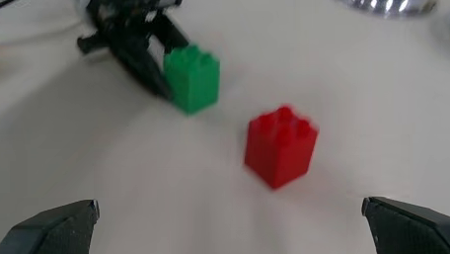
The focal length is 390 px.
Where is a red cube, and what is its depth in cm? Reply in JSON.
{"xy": [280, 147], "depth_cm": 23.1}
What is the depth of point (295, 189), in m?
0.255
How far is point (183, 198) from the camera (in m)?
0.246
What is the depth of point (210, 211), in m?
0.240
